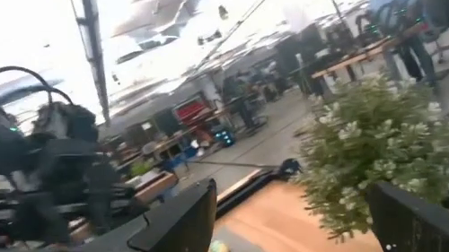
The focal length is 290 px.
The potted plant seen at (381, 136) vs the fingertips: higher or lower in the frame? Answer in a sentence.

The potted plant seen at (381, 136) is higher in the frame.

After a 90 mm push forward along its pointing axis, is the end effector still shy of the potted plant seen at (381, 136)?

yes

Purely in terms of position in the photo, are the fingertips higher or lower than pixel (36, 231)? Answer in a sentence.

The fingertips are higher in the photo.

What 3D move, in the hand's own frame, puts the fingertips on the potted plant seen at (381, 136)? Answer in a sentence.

Measured from the fingertips in the end effector's frame, the potted plant seen at (381, 136) lies 8.8 cm right, 2.5 cm down and 14.7 cm forward.

